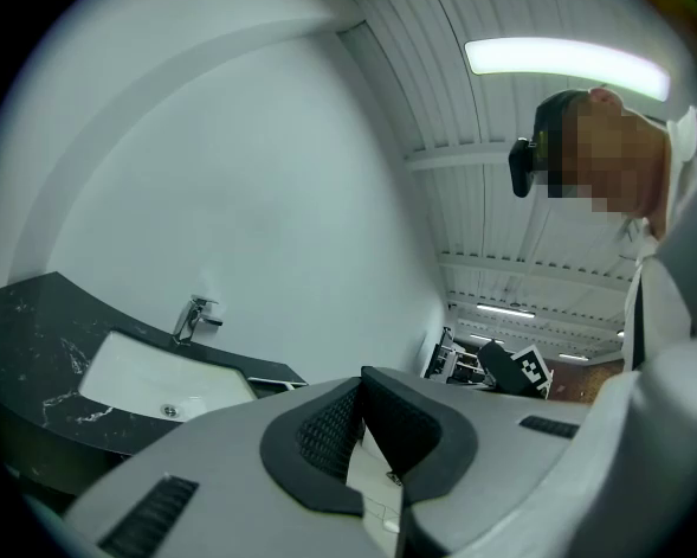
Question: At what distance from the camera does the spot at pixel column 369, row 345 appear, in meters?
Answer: ~1.431 meters

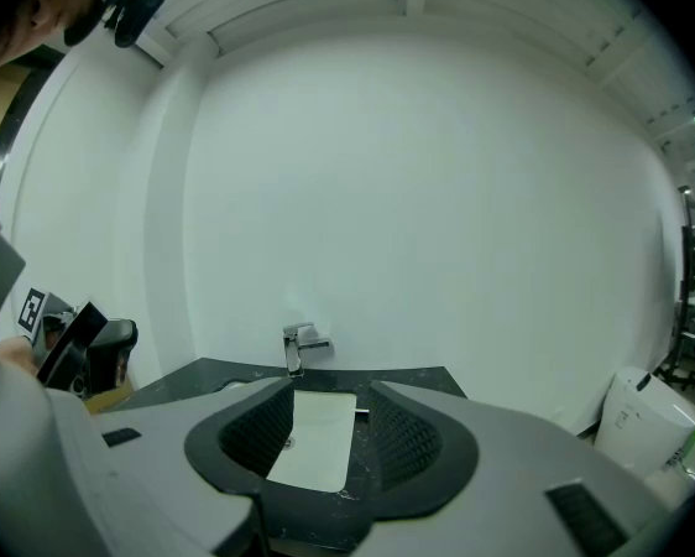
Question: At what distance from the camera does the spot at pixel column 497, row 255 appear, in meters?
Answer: ~0.545 meters

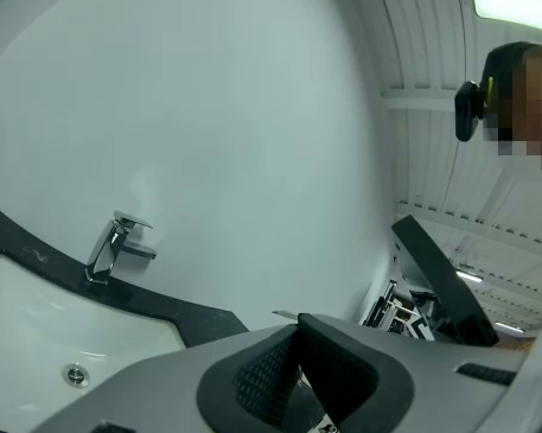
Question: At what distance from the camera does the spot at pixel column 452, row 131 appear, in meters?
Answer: ~1.080 meters

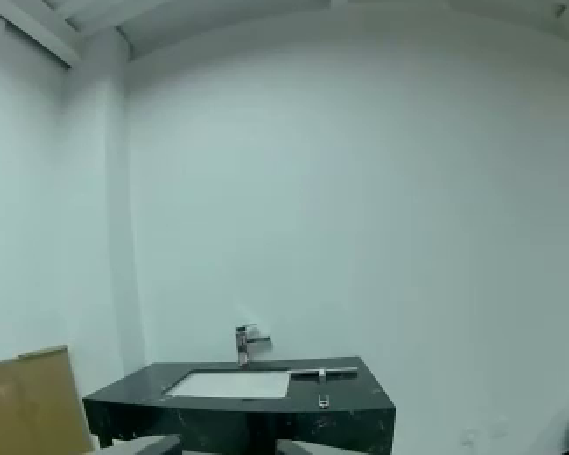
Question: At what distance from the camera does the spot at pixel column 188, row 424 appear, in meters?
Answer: ~0.554 meters

